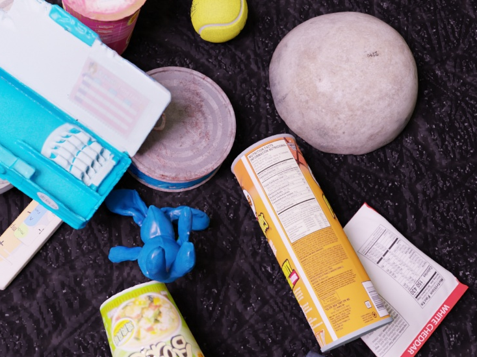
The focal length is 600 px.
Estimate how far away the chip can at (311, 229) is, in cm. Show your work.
Edge pixels: (258, 141), (356, 339)
True size parallel to the image plane ~ 22.7 cm
Size in the image = sqrt((356 - 258)**2 + (339 - 141)**2) = 221 px
Distance = focal length * true size / size in the image = 600 * 22.7 / 221 = 61.6 cm
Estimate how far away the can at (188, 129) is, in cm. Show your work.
Edge pixels: (180, 66), (180, 192)
True size parallel to the image plane ~ 13.8 cm
Size in the image = 192 - 66 = 126 px
Distance = focal length * true size / size in the image = 600 * 13.8 / 126 = 65.7 cm
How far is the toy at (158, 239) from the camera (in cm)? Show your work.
Edge pixels: (106, 198), (205, 228)
True size parallel to the image plane ~ 10.3 cm
Size in the image = sqrt((205 - 106)**2 + (228 - 198)**2) = 103 px
Distance = focal length * true size / size in the image = 600 * 10.3 / 103 = 60.0 cm
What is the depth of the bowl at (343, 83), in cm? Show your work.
Edge pixels: (269, 83), (417, 83)
True size parallel to the image plane ~ 16.8 cm
Size in the image = 417 - 269 = 148 px
Distance = focal length * true size / size in the image = 600 * 16.8 / 148 = 68.1 cm
